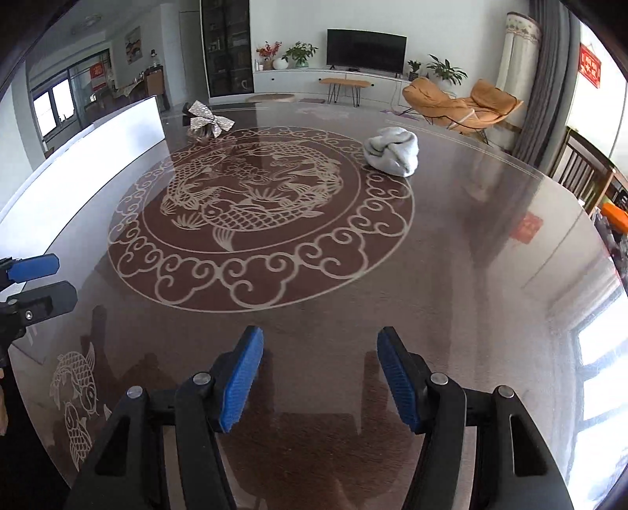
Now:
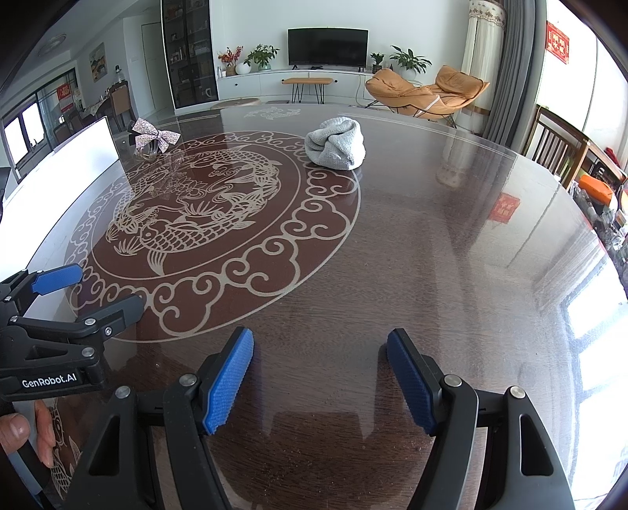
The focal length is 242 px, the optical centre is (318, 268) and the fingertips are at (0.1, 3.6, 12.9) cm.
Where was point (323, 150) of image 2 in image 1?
[382, 156]
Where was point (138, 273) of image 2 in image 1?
[203, 247]
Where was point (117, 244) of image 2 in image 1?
[175, 218]
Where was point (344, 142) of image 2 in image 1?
[403, 152]
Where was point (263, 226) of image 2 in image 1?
[331, 217]
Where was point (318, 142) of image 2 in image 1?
[377, 148]
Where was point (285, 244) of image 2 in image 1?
[353, 236]
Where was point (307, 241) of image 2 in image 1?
[372, 236]
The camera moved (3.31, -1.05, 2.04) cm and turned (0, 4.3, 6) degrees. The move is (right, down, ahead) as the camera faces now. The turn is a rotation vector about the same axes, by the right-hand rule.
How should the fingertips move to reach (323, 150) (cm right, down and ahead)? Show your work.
Same point in image 1: (382, 156)
Lens distortion: too large to triangulate
Depth ≈ 22.7 cm
Right of the camera ≈ 0.5 cm
Down from the camera ≈ -12.1 cm
From the fingertips = (right, down, depth) − fingertips = (0.5, -12.1, 22.7) − (0.1, 3.6, 12.9) = (0.4, -15.7, 9.8) cm
Between the fingers? no
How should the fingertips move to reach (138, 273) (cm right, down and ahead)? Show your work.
Same point in image 1: (203, 247)
Lens distortion: too large to triangulate
Depth ≈ 14.9 cm
Right of the camera ≈ -13.9 cm
Down from the camera ≈ 0.3 cm
From the fingertips = (right, down, depth) − fingertips = (-13.9, 0.3, 14.9) − (0.1, 3.6, 12.9) = (-14.0, -3.3, 2.0) cm
Between the fingers? no
